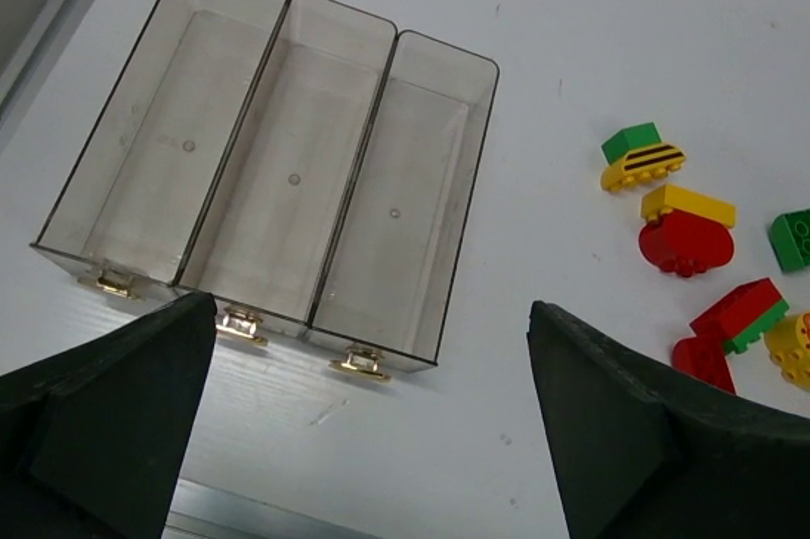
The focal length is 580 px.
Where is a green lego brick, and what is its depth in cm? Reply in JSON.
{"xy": [643, 135], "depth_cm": 46.3}
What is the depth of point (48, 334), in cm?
36.3
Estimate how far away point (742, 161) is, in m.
0.52
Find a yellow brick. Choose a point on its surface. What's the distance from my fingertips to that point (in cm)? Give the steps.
Where the fingertips would meet: pixel (368, 312), depth ≈ 14.9 cm
Yellow brick: pixel (665, 198), depth ≈ 45.0 cm
Forward = object depth - fingertip depth = 45.0 - 14.9 = 30.1 cm
Right of the fingertips ≈ 22.0 cm
Down from the fingertips ≈ -5.5 cm
Distance = sqrt(forward^2 + right^2 + down^2) = sqrt(30.1^2 + 22.0^2 + (-5.5)^2) = 37.7 cm
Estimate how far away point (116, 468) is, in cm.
9.9
